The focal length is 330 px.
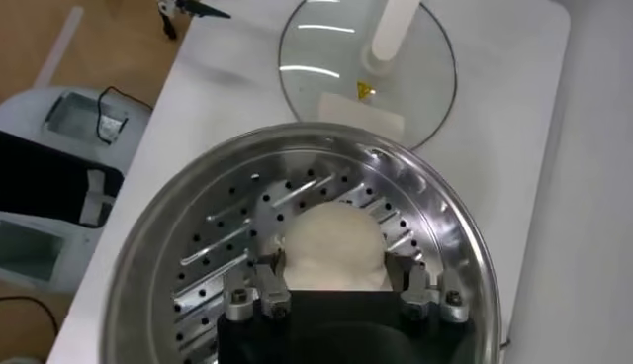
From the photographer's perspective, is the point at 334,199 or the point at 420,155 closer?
the point at 334,199

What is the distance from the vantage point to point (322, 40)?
1.687 ft

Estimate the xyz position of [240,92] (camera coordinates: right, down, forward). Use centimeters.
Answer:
(-11.7, -13.8, 48.3)

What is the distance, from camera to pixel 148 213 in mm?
236

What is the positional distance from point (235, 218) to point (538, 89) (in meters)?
0.564

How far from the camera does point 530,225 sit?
1.726ft

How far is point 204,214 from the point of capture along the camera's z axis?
30.3cm

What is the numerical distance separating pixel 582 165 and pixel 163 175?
602 mm

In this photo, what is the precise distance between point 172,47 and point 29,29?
0.503 metres

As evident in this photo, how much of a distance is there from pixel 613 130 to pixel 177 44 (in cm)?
133.1

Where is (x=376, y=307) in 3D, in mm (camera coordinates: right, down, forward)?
(26, 57, 154)

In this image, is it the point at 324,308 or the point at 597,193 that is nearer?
the point at 324,308

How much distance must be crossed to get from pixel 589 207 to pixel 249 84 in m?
0.508

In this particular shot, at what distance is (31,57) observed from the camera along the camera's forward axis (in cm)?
117.8

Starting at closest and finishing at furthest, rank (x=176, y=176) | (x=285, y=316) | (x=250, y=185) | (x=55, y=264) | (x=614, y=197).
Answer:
(x=285, y=316), (x=176, y=176), (x=250, y=185), (x=614, y=197), (x=55, y=264)

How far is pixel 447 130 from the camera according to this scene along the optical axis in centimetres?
52.7

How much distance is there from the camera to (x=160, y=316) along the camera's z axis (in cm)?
28.1

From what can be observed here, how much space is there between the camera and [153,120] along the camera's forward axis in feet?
1.519

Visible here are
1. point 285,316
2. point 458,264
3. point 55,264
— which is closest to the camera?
point 285,316

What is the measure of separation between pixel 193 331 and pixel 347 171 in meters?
0.206

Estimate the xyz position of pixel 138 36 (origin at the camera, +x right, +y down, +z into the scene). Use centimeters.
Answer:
(-68.8, -56.8, 123.4)

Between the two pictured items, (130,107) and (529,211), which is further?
(130,107)

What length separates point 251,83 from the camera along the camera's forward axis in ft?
1.602
